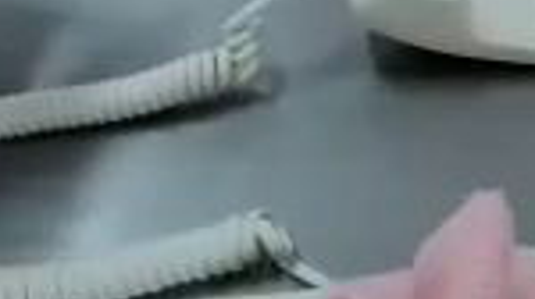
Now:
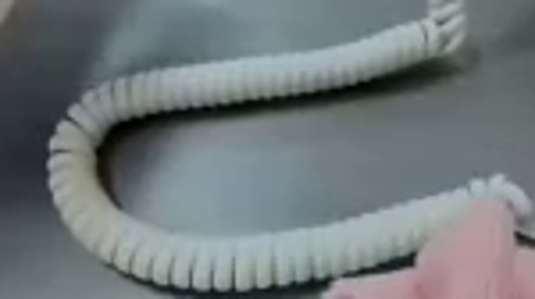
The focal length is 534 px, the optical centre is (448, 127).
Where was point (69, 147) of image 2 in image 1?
out of view
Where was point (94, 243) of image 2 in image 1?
out of view
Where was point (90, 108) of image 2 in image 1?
out of view
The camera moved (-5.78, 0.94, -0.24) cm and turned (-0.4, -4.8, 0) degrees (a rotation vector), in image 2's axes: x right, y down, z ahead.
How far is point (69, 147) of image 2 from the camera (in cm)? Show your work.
In image 1: out of view, so can't triangulate
Depth by eye ≈ 14.2 cm
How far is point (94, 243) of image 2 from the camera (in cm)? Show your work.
In image 1: out of view, so can't triangulate
Depth by eye ≈ 13.0 cm
